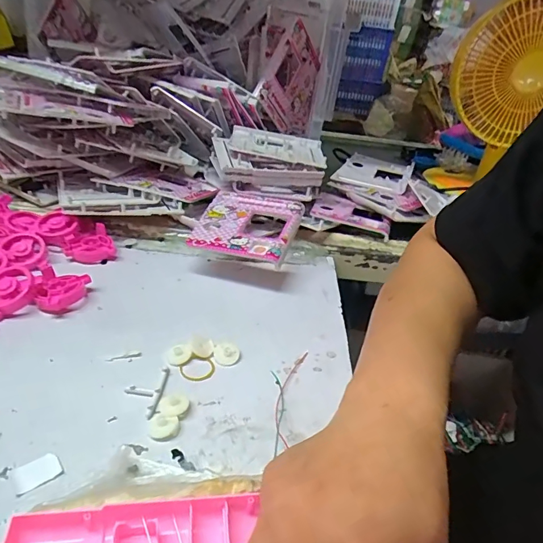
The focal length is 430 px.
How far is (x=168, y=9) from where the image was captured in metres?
0.752

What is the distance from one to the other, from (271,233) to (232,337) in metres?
0.185

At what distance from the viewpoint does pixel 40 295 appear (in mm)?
418

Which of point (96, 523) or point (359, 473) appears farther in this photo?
point (96, 523)

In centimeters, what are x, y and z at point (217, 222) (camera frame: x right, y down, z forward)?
(-6.5, -5.8, 51.2)

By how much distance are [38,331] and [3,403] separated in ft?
0.284

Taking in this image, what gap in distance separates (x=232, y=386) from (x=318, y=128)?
0.494 meters

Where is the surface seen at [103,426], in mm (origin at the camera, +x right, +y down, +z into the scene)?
(-126, 116, 321)

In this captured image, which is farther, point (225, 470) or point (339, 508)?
point (225, 470)

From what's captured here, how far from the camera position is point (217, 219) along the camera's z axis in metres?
0.520

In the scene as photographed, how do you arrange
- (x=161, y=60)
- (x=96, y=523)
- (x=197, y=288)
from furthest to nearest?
1. (x=161, y=60)
2. (x=197, y=288)
3. (x=96, y=523)

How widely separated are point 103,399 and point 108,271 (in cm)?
18.5

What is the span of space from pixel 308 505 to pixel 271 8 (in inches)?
33.35

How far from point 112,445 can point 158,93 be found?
0.523 metres

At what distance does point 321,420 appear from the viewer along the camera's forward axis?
1.113 ft

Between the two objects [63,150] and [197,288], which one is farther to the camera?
[63,150]

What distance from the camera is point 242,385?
14.47 inches

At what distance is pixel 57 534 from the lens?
0.218 metres

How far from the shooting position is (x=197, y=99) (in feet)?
2.131

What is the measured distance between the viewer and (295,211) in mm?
541

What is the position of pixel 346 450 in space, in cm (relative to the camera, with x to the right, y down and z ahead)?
(3.5, 8.4, 20.2)

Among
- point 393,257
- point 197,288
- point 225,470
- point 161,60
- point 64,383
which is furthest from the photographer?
point 161,60

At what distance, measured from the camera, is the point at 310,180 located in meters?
0.600
